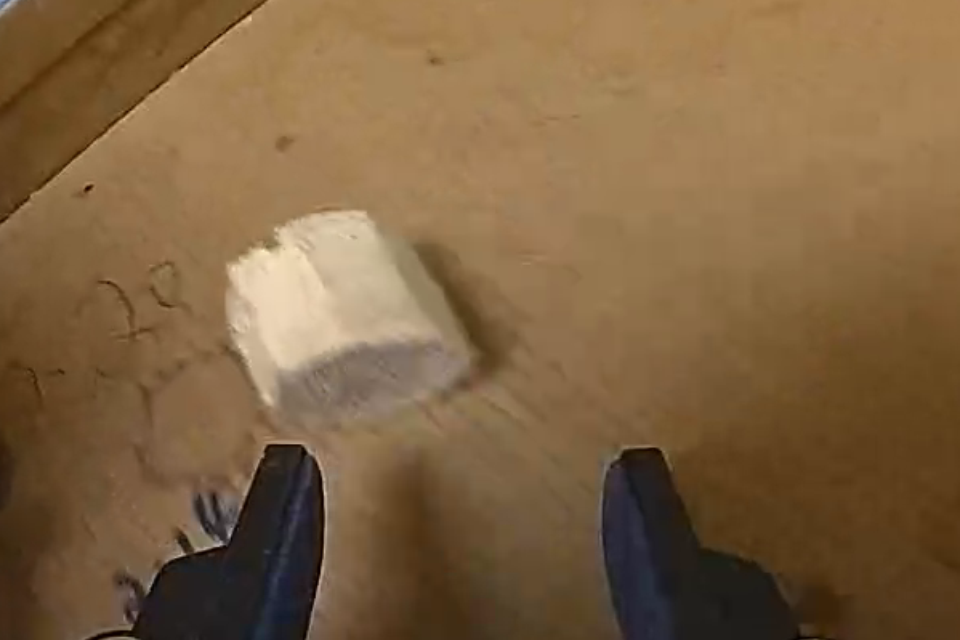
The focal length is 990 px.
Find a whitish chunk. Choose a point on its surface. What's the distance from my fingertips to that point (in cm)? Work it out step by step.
Where the fingertips would meet: at (462, 487), depth ≈ 12.9 cm
Whitish chunk: at (348, 320), depth ≈ 13.8 cm
Forward = object depth - fingertip depth = 13.8 - 12.9 = 0.9 cm
Right of the fingertips ≈ -1.6 cm
Down from the fingertips ≈ -2.2 cm
Total distance = sqrt(forward^2 + right^2 + down^2) = sqrt(0.9^2 + (-1.6)^2 + (-2.2)^2) = 2.9 cm
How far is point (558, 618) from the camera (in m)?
0.139
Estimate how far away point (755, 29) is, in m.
0.196
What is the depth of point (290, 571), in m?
0.091
